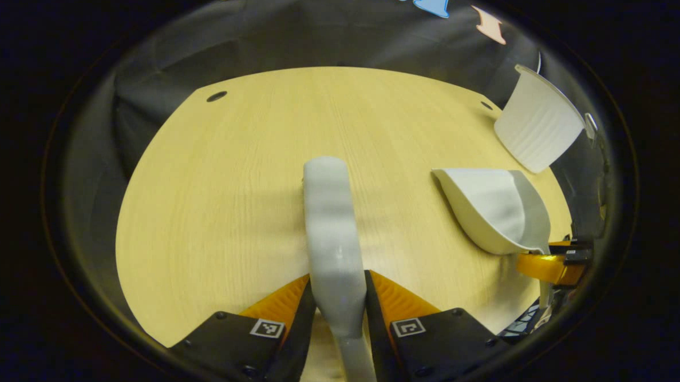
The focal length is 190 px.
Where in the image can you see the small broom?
(331, 225)

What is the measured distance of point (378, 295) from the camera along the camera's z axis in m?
0.103

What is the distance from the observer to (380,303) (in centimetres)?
9.3

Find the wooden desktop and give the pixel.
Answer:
[230, 173]

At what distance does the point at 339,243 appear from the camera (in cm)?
12.6

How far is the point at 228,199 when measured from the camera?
0.604ft

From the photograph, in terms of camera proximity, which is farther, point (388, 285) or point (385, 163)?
point (385, 163)

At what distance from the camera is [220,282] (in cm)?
13.2

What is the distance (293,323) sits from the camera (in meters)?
0.074

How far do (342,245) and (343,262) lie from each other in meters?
0.014

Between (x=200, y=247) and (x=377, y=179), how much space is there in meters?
0.229

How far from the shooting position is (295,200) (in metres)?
0.189

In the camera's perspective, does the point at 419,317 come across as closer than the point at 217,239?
Yes

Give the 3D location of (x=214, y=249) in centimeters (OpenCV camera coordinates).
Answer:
(-13.3, 7.1, 15.0)

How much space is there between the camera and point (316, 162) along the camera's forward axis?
160 millimetres

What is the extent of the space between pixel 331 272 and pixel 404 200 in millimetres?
128

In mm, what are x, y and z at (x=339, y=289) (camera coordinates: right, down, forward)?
(0, 78, 110)

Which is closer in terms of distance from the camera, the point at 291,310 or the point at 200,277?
the point at 291,310

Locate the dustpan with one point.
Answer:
[497, 210]

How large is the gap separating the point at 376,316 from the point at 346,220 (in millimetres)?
83

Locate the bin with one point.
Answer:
(537, 127)
